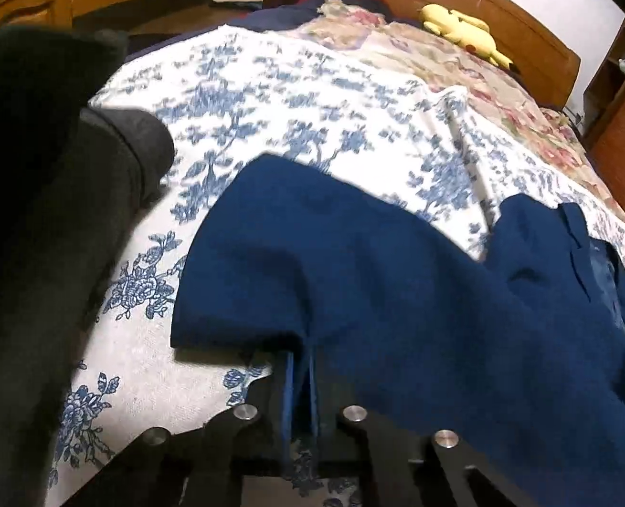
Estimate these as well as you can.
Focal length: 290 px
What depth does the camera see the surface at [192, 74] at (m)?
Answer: That's 0.227 m.
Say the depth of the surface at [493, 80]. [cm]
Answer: The camera is 81.0 cm from the surface at [493, 80].
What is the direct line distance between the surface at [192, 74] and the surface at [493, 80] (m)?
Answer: Around 1.100 m.
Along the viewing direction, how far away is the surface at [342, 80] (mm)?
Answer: Estimated at 286 mm.
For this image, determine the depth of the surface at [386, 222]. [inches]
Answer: Close to 6.0 in.
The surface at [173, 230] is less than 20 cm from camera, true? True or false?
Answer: True
